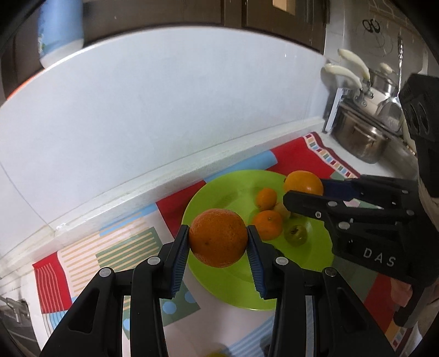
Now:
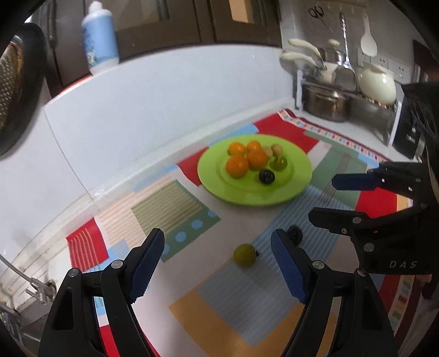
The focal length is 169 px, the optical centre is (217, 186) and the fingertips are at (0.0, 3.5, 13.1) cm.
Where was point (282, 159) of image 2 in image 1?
[301, 236]
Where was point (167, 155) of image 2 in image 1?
[146, 189]
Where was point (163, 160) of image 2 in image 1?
[141, 195]
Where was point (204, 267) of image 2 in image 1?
out of view
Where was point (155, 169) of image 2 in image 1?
[128, 207]
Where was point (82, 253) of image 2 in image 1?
[47, 286]
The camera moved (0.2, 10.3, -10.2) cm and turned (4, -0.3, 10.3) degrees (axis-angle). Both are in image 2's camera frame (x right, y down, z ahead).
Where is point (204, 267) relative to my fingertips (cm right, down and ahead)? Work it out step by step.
Match in image 1: out of view, so can't triangulate
Depth ≈ 19.5 cm
Right of the camera ≈ -1.6 cm
Down from the camera ≈ 10.1 cm
From the fingertips = (right, down, depth) - fingertips = (-1.6, 10.1, 19.5) - (0.0, 3.5, 13.1) = (-1.6, 6.6, 6.4) cm
Between the fingers? no
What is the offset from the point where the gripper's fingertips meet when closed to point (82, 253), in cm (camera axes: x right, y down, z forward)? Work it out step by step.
Match in image 1: (47, 286)
Lens distortion: too large to triangulate
Depth ≈ 20.9 cm
Right of the camera ≈ -23.9 cm
Down from the camera ≈ 11.8 cm
From the fingertips = (right, down, depth) - fingertips = (-23.9, 11.8, 20.9) - (0.0, 3.5, 13.1) = (-23.9, 8.3, 7.8) cm
Between the fingers? no
